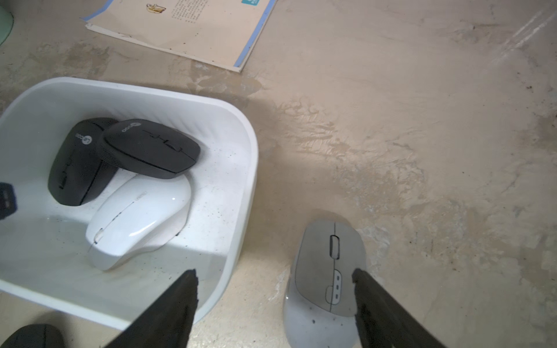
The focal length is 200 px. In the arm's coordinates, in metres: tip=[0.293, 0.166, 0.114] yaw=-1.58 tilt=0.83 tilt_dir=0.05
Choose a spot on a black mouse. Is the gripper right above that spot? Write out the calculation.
Black mouse: at (142, 146)
Going straight down, the gripper lands at: (283, 268)
Gap right in the picture: about -0.134 m
Gap up in the picture: about 0.101 m
Picture right, in the arm's axes = (cos(yaw), sin(yaw)) = (cos(-1.58), sin(-1.58)) = (-0.009, -1.000)
Picture up, in the arm's axes = (-sin(yaw), cos(yaw)) = (1.000, -0.009)
Move = gap right * picture right + gap up * picture up = -0.134 * (-0.009, -1.000) + 0.101 * (1.000, -0.009) = (0.102, 0.133) m
New position = tip + move = (0.293, 0.166) + (0.102, 0.133) = (0.395, 0.299) m
Distance to move = sqrt(0.102^2 + 0.133^2) = 0.168 m
Lined up (within 0.02 m)? 0.168 >= 0.02, so no
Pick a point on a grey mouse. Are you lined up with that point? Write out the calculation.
Grey mouse: at (320, 299)
Going straight down, the gripper lands at: (283, 268)
Gap right in the picture: about 0.028 m
Gap up in the picture: about -0.017 m
Picture right, in the arm's axes = (cos(yaw), sin(yaw)) = (cos(-1.58), sin(-1.58)) = (-0.009, -1.000)
Picture up, in the arm's axes = (-sin(yaw), cos(yaw)) = (1.000, -0.009)
Move = gap right * picture right + gap up * picture up = 0.028 * (-0.009, -1.000) + (-0.017) * (1.000, -0.009) = (-0.017, -0.028) m
New position = tip + move = (0.293, 0.166) + (-0.017, -0.028) = (0.276, 0.138) m
Distance to move = sqrt((-0.017)^2 + (-0.028)^2) = 0.033 m
Lined up (within 0.02 m)? 0.033 >= 0.02, so no
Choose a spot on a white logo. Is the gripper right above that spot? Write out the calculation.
White logo: at (86, 139)
Going straight down, the gripper lands at: (283, 268)
Gap right in the picture: about -0.212 m
Gap up in the picture: about 0.118 m
Picture right, in the arm's axes = (cos(yaw), sin(yaw)) = (cos(-1.58), sin(-1.58)) = (-0.009, -1.000)
Picture up, in the arm's axes = (-sin(yaw), cos(yaw)) = (1.000, -0.009)
Move = gap right * picture right + gap up * picture up = -0.212 * (-0.009, -1.000) + 0.118 * (1.000, -0.009) = (0.120, 0.211) m
New position = tip + move = (0.293, 0.166) + (0.120, 0.211) = (0.413, 0.377) m
Distance to move = sqrt(0.120^2 + 0.211^2) = 0.243 m
Lined up (within 0.02 m)? 0.243 >= 0.02, so no
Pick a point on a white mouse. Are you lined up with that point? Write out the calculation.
White mouse: at (142, 215)
Going straight down, the gripper lands at: (283, 268)
Gap right in the picture: about -0.132 m
Gap up in the picture: about 0.043 m
Picture right, in the arm's axes = (cos(yaw), sin(yaw)) = (cos(-1.58), sin(-1.58)) = (-0.009, -1.000)
Picture up, in the arm's axes = (-sin(yaw), cos(yaw)) = (1.000, -0.009)
Move = gap right * picture right + gap up * picture up = -0.132 * (-0.009, -1.000) + 0.043 * (1.000, -0.009) = (0.044, 0.132) m
New position = tip + move = (0.293, 0.166) + (0.044, 0.132) = (0.337, 0.298) m
Distance to move = sqrt(0.044^2 + 0.132^2) = 0.139 m
Lined up (within 0.02 m)? 0.139 >= 0.02, so no
